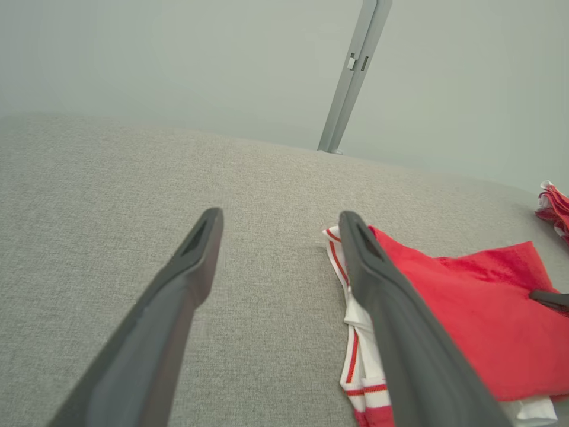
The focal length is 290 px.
> Does the garment @ 482,321 fall at a range of less than 0.5 meters from the camera?
yes
